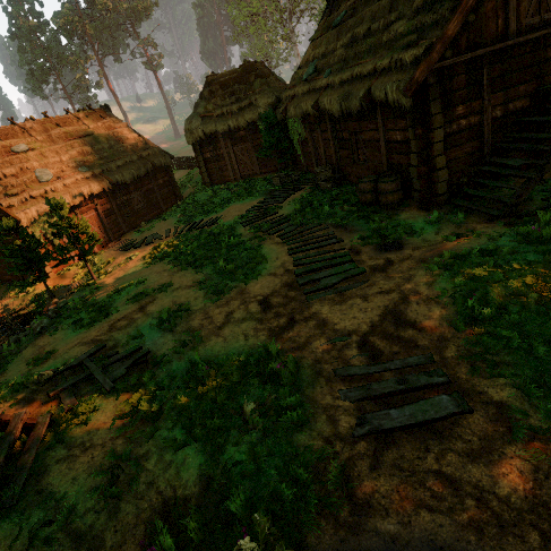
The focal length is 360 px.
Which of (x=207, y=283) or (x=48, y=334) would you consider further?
(x=48, y=334)

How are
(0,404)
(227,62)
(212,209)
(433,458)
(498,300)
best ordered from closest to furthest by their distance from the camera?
(433,458) → (498,300) → (0,404) → (212,209) → (227,62)

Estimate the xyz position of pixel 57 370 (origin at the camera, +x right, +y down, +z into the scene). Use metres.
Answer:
(-4.77, 2.07, 7.58)

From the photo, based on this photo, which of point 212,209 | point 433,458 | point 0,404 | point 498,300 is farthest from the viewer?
point 212,209

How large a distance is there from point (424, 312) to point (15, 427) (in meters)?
6.96

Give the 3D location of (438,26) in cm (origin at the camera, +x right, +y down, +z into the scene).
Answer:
(419, -646, 962)

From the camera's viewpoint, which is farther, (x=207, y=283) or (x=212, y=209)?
(x=212, y=209)

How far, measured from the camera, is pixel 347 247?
999cm

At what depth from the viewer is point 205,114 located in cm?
2193

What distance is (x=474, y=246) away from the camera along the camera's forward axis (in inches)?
311

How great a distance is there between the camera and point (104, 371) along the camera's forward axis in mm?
7131

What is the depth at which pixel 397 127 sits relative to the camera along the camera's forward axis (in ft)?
37.4

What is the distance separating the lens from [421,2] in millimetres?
10587

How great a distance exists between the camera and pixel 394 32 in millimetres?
11408

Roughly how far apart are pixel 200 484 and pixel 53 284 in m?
16.4

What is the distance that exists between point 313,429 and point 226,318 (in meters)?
4.00

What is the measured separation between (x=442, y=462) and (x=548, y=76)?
11.7 m

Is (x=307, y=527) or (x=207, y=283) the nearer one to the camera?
(x=307, y=527)

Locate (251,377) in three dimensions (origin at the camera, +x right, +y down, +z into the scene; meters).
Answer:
(-0.40, 1.65, 5.87)

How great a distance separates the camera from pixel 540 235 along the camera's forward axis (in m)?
7.41

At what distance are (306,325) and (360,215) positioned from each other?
19.8 feet

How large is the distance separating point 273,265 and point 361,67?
7624 millimetres

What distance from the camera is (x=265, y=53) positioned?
65.0 metres
